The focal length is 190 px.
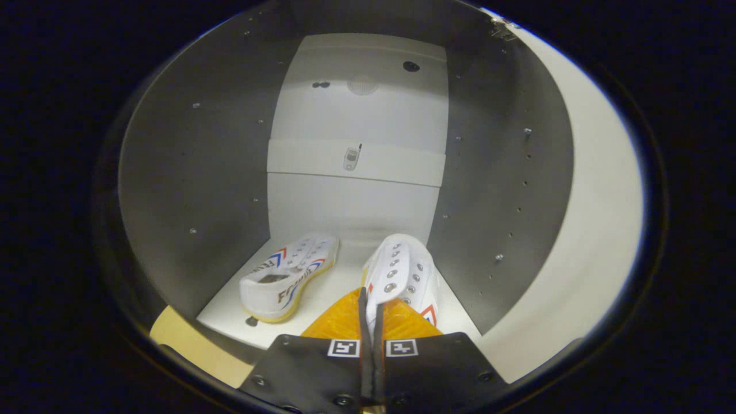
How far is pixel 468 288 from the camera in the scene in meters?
0.22

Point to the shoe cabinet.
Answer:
(190, 190)

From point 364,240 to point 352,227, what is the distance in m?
0.04

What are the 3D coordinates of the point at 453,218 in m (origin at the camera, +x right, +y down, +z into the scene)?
(0.134, 0.007, 0.292)

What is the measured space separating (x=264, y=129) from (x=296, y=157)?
0.304ft

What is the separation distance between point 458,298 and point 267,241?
0.37 metres

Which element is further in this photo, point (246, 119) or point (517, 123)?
point (246, 119)

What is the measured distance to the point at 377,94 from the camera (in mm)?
294

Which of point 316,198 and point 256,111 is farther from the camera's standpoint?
point 316,198

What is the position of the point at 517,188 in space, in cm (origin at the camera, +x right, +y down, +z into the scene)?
(15.0, -3.0, 15.1)

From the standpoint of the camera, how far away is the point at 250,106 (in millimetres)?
198

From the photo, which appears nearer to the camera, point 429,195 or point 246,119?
point 246,119

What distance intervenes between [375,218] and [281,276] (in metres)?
0.23

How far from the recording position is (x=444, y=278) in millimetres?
293

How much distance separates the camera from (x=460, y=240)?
0.869 feet

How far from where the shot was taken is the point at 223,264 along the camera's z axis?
0.635 ft

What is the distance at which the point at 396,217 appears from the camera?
1.208ft

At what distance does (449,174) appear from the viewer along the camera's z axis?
0.32 meters
